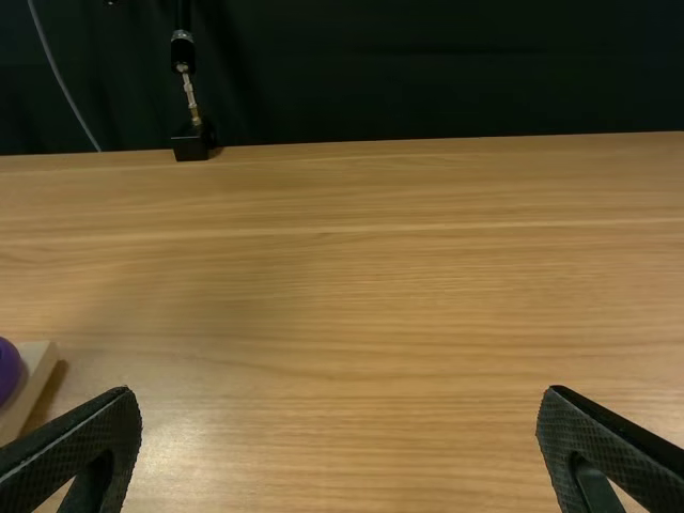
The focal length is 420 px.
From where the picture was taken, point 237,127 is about 715 millimeters away.
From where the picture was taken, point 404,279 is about 352 millimeters away.
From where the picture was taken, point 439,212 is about 435 millimeters away.
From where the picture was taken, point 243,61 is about 654 millimeters away.
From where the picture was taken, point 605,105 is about 637 millimeters away.
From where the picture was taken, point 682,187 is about 451 millimeters away.
